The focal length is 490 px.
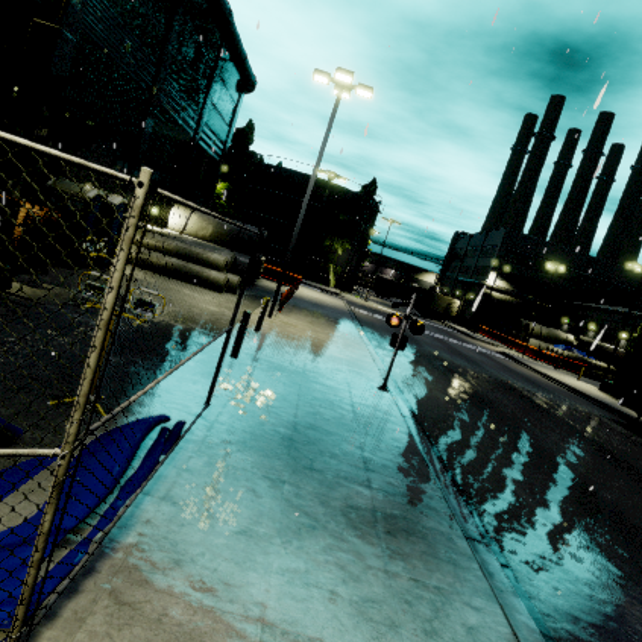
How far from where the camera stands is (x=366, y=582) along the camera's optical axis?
16.3 feet

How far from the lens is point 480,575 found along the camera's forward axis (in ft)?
18.9

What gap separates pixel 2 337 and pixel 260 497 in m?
5.97

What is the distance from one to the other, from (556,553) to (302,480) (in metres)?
4.26

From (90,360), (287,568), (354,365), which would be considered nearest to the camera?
(90,360)

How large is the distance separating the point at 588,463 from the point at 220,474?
12179 mm

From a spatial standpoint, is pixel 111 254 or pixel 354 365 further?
pixel 111 254

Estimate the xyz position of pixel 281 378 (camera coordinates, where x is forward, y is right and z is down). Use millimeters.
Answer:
(11429, -923, 1350)

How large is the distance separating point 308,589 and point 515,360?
41382 millimetres

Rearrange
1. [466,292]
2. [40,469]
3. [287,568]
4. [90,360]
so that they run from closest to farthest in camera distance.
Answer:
[90,360], [287,568], [40,469], [466,292]

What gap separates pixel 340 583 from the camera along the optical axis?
189 inches

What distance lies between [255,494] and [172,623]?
225 cm

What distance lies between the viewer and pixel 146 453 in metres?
6.03

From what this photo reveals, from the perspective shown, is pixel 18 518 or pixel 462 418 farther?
pixel 462 418

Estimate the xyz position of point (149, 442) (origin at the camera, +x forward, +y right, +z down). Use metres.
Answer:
(6.33, -2.22, 1.57)

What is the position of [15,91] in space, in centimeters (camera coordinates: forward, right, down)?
(1448, -926, -695)

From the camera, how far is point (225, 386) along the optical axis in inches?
376

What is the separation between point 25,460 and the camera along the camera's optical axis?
17.5 feet

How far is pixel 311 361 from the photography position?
46.9 ft

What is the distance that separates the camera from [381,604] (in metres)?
4.70

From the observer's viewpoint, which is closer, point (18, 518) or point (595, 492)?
point (18, 518)

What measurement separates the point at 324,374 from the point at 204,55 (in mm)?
24208

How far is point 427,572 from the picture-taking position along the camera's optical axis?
5.48m
